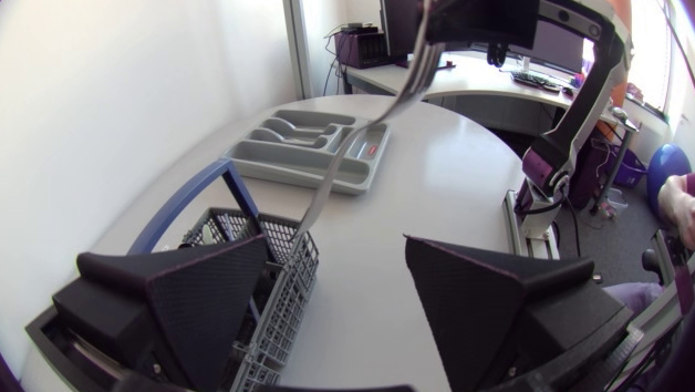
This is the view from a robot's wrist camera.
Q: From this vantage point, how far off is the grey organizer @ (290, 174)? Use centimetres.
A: 48.9cm.
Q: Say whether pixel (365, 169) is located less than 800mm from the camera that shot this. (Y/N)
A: Y.
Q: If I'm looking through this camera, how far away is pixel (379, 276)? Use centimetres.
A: 35.7cm.
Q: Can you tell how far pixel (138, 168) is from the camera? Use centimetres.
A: 53.4cm.
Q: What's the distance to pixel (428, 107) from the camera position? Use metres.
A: 0.798m.
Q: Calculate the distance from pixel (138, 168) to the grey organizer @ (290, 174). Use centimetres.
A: 48.6cm.
